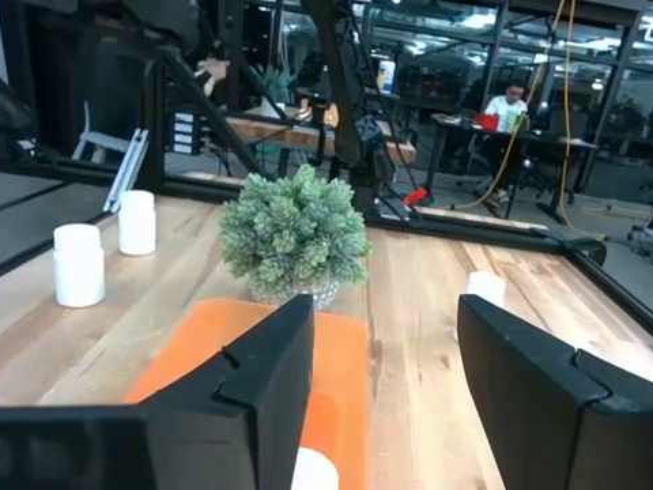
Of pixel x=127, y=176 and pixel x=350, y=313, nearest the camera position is pixel x=350, y=313.
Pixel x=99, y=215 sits 654 mm from the camera.
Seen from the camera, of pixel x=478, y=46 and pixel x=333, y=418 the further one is pixel x=478, y=46.
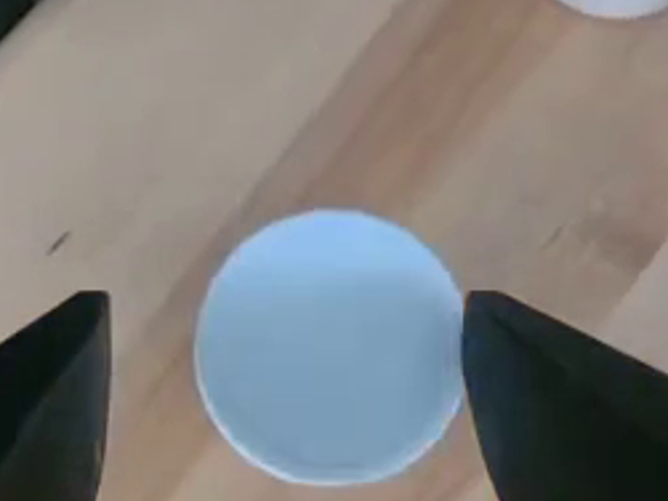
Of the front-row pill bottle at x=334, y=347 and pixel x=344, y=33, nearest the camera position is the front-row pill bottle at x=334, y=347.
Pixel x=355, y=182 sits 189 mm from the camera.
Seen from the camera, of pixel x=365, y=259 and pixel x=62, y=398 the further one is pixel x=365, y=259.
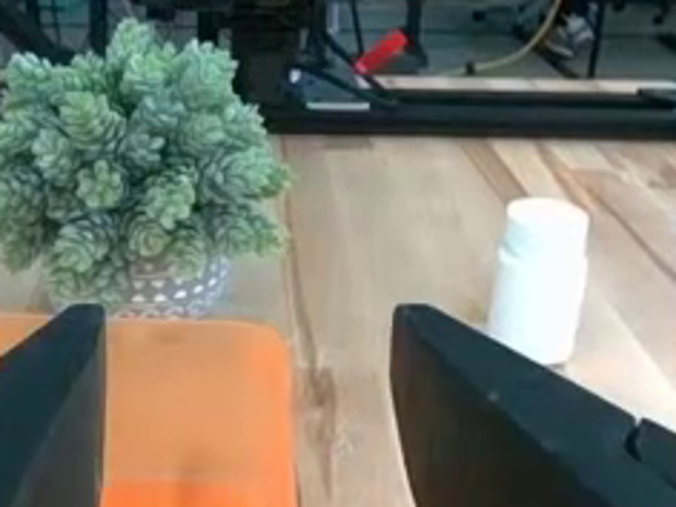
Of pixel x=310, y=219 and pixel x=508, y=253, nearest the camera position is pixel x=508, y=253.
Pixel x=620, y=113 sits 804 mm from the camera.
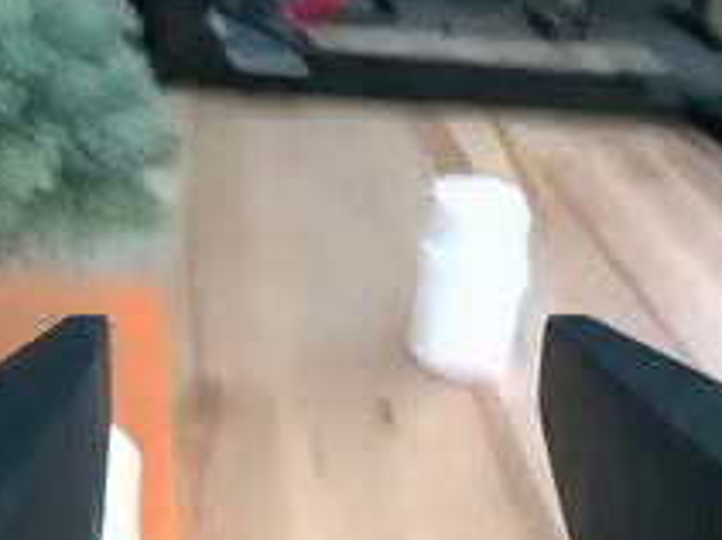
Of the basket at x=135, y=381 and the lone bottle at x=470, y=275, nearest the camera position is the basket.
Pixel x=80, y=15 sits 393 mm from the camera.
